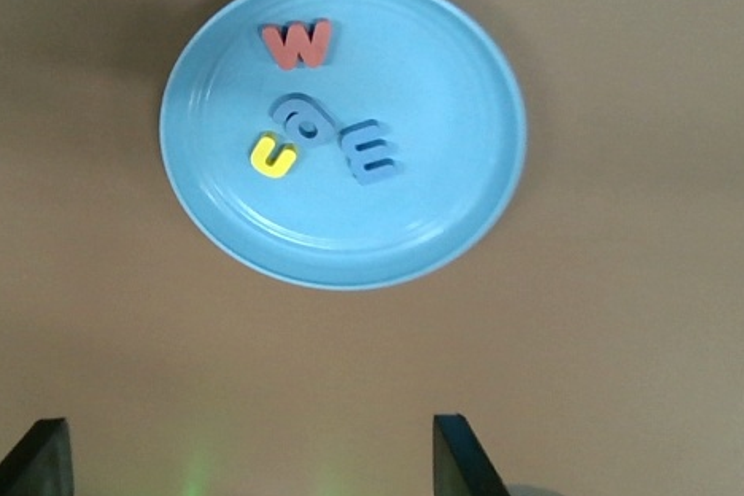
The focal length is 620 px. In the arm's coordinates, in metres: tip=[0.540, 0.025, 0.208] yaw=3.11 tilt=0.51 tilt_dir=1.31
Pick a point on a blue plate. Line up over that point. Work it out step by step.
Blue plate: pixel (406, 131)
Spot straight below the gripper: (318, 86)
Offset right in the image ~ 0.050 m
Offset up in the image ~ -0.025 m
Image right, in the arm's axes = (cos(yaw), sin(yaw)) = (cos(3.11), sin(3.11)) = (-1.000, 0.032)
Image up, in the arm's axes = (-sin(yaw), cos(yaw)) = (-0.032, -1.000)
Move = offset right * image right + offset up * image up = 0.050 * (-1.000, 0.032) + (-0.025) * (-0.032, -1.000) = (-0.049, 0.027) m
Goal = tip + move = (0.540, 0.025) + (-0.049, 0.027) = (0.491, 0.052) m
Distance to move = sqrt((-0.049)**2 + 0.027**2) = 0.056 m
Already lined up (within 0.02 m)? 0.056 >= 0.02, so no
